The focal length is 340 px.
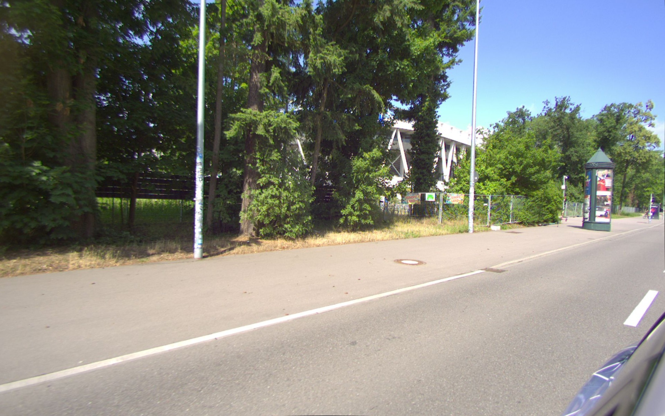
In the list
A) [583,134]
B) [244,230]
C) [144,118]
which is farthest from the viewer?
[583,134]

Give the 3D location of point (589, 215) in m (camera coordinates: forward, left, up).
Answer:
(23.32, -17.74, -0.75)

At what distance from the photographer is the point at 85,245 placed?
29.0ft

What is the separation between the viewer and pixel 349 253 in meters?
10.1

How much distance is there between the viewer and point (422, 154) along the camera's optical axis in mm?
21707

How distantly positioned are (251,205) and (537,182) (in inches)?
922

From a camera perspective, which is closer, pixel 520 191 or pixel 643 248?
pixel 643 248

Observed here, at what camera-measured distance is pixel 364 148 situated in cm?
1514

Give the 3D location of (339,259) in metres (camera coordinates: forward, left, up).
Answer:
(9.12, -0.31, -1.41)

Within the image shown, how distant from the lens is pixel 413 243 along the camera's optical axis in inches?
505

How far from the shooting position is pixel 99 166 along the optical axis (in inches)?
389

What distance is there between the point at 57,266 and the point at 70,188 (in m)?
1.70

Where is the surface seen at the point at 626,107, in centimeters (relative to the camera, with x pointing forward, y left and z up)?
(6023, -5224, 1630)

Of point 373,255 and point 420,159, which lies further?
point 420,159

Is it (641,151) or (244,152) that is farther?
(641,151)

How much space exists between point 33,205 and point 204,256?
3.92m

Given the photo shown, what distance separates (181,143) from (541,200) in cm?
2797

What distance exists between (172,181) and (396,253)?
8320mm

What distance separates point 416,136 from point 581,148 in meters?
47.5

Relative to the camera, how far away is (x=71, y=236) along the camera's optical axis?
8339 mm

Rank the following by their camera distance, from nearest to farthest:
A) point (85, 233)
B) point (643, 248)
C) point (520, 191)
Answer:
point (85, 233)
point (643, 248)
point (520, 191)

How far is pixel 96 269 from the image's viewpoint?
714cm

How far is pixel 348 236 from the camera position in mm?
12847
